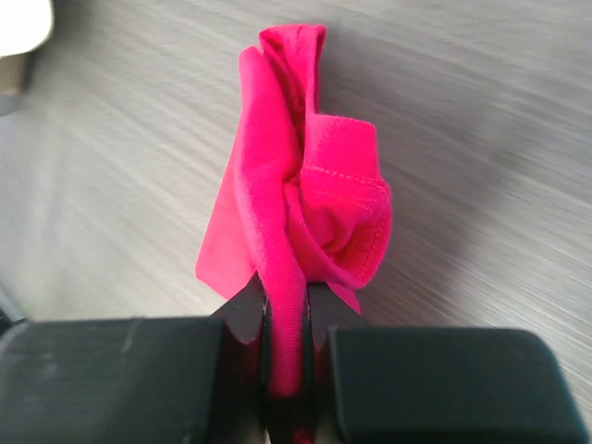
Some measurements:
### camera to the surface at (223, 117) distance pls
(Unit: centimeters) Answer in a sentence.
The surface at (223, 117) has a depth from the camera of 32.9cm.

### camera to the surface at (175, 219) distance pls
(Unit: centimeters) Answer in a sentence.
The surface at (175, 219) has a depth from the camera of 37.6cm.

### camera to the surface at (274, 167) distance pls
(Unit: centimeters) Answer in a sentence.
The surface at (274, 167) has a depth from the camera of 13.5cm.

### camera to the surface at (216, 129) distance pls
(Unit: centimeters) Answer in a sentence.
The surface at (216, 129) has a depth from the camera of 33.5cm.

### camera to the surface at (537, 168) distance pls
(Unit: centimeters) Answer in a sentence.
The surface at (537, 168) has a depth from the camera of 22.3cm.

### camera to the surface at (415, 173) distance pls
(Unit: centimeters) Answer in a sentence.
The surface at (415, 173) has a depth from the camera of 25.8cm.

